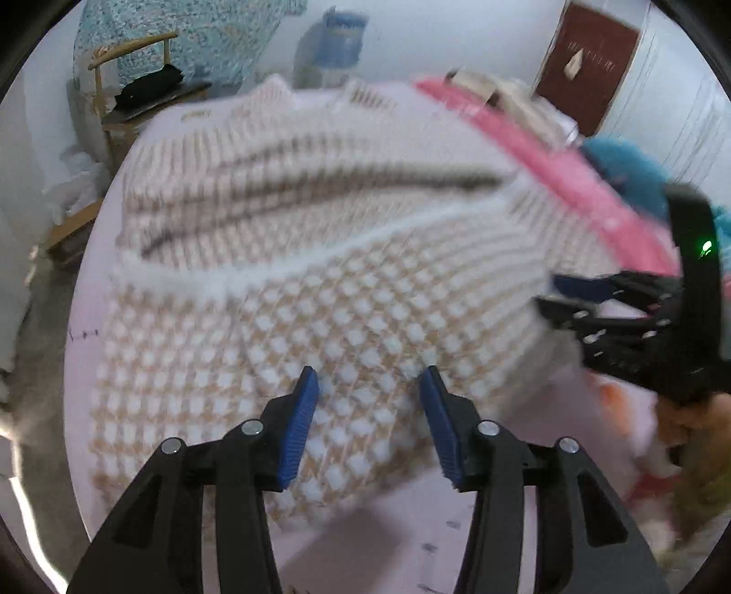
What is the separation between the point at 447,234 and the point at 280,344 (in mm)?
130

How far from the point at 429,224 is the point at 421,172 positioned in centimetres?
7.9

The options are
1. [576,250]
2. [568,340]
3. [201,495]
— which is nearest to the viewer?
[201,495]

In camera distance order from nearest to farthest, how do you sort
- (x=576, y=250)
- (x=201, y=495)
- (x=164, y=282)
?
(x=201, y=495) < (x=164, y=282) < (x=576, y=250)

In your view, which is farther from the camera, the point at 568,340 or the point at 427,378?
the point at 568,340

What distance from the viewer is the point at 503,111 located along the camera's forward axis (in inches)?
18.34

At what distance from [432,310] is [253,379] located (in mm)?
98

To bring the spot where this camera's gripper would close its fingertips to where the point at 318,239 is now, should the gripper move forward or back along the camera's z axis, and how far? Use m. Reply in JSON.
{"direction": "forward", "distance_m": 0.060}

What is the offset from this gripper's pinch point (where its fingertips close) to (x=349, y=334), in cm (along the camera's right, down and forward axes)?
(-0.7, -2.2, 0.8)

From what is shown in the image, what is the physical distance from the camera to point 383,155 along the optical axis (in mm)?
219

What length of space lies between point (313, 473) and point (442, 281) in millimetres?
124

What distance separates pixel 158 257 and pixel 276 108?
29.0 centimetres

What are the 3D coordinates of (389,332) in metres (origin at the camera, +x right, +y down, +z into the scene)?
(0.012, 0.012, 0.139)

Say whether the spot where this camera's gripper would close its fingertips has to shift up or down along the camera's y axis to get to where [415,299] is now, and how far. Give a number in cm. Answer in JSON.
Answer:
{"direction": "up", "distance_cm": 3.9}

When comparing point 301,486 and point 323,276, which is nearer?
point 301,486

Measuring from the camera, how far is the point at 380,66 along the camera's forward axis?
4.067 feet

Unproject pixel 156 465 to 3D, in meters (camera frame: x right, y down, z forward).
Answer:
(-0.060, 0.045, 0.054)

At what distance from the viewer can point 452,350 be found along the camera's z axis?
0.14 m

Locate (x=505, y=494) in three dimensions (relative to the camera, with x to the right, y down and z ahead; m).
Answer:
(0.034, 0.045, 0.050)

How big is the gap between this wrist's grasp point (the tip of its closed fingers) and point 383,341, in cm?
2.2

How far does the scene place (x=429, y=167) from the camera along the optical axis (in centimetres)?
23.5

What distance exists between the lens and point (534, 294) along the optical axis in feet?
0.59

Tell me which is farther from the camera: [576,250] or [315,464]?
[576,250]

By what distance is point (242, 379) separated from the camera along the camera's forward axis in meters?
0.12

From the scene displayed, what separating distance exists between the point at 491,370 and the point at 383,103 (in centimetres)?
39.2

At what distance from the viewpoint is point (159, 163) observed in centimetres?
17.2

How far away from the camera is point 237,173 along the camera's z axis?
18.9cm
